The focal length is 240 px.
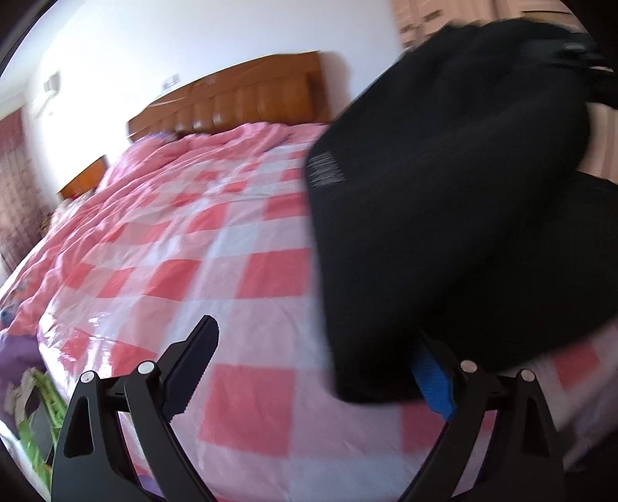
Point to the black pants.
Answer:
(444, 239)

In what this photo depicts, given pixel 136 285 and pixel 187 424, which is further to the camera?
pixel 136 285

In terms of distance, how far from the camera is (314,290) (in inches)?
6.86

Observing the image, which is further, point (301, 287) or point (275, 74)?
point (275, 74)

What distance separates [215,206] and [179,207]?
0.347ft

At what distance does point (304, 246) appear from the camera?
0.708ft

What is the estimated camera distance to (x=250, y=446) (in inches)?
3.66

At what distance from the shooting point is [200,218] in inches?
11.99

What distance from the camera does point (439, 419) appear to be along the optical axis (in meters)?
0.09

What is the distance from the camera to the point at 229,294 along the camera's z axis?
186mm

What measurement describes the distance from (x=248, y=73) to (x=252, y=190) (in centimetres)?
154.6

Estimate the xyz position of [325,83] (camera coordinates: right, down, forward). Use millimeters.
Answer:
(113, -1183, 1339)

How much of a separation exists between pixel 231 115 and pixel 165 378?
177.3cm

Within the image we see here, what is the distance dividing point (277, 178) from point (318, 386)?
30.9cm

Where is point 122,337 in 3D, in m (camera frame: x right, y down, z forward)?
(-0.171, 0.076, 0.160)

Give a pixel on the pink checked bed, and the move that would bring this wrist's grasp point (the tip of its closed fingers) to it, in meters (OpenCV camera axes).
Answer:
[232, 278], offset (-0.067, -0.014, 0.070)

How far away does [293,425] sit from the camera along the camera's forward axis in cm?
10.2

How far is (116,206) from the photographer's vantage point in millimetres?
647

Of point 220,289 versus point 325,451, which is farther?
point 220,289
